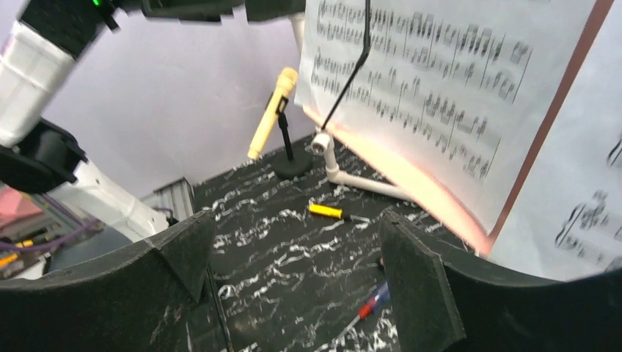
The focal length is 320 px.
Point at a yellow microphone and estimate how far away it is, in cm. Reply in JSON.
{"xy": [288, 77], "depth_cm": 74.9}
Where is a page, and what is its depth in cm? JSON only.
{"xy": [449, 95], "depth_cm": 17.8}
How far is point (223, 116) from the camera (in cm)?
87.4
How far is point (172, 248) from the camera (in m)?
0.10
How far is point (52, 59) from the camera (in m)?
0.35
